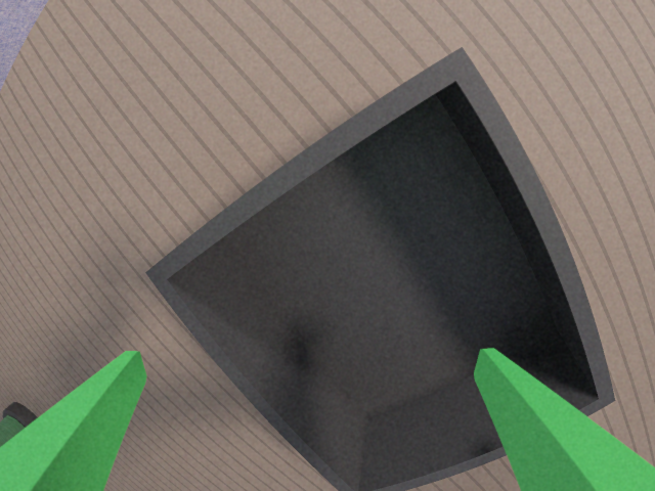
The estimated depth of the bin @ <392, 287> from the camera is 179 mm.
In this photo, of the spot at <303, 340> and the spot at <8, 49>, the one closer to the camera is the spot at <303, 340>.
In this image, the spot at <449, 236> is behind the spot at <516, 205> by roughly 47 mm.
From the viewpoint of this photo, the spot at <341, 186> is 167 mm away.
